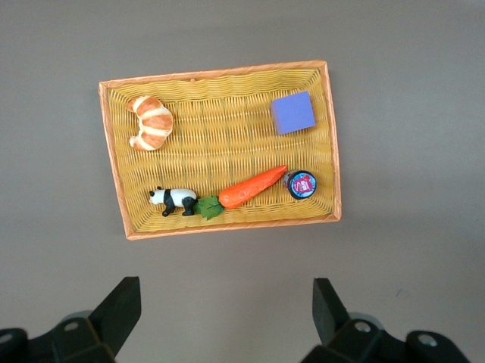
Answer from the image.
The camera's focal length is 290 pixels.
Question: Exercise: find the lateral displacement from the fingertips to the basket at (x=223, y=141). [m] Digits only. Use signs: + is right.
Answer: -0.033

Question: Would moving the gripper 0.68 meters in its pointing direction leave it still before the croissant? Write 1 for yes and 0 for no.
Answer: 0

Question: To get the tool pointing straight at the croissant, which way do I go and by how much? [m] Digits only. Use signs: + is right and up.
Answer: (-0.148, 0.147)

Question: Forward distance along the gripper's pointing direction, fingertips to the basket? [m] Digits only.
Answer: 0.417

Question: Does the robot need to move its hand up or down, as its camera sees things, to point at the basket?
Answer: up

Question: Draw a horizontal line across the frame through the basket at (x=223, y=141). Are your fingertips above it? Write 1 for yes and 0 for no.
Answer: 0

